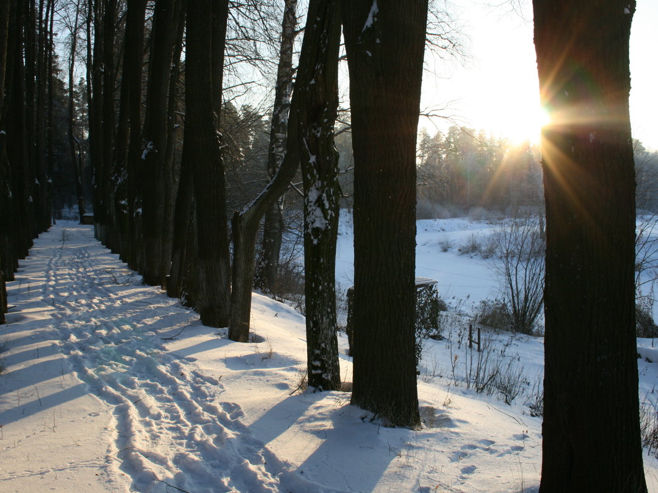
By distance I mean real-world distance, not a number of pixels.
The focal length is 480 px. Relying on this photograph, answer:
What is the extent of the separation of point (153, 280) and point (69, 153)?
4862 centimetres

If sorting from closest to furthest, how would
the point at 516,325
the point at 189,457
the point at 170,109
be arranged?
the point at 189,457
the point at 170,109
the point at 516,325

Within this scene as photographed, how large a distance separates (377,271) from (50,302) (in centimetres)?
798

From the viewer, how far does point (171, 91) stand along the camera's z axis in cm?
1107

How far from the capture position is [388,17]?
3.70 meters

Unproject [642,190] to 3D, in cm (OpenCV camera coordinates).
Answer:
(828, -149, 1290)

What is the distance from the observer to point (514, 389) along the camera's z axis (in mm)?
7513

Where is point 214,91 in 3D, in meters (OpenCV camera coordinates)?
(-2.02, -2.75, 8.43)

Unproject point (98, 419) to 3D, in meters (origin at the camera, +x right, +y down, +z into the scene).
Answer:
(-1.98, 1.49, 4.06)

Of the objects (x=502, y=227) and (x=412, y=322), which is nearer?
(x=412, y=322)

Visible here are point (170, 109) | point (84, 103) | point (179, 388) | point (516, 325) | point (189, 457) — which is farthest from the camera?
point (84, 103)

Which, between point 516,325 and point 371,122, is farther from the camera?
point 516,325

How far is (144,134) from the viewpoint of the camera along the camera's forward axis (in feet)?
38.0

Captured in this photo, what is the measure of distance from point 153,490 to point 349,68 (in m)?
3.42

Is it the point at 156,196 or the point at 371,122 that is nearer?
the point at 371,122

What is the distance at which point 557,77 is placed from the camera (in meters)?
2.64

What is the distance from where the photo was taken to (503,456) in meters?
3.50

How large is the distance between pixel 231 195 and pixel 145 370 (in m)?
13.1

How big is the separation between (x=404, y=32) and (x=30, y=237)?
20555mm

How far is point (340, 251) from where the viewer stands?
32344mm

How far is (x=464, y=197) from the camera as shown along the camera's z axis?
70303mm

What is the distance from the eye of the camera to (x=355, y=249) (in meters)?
4.17

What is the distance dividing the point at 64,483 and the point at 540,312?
49.3 ft
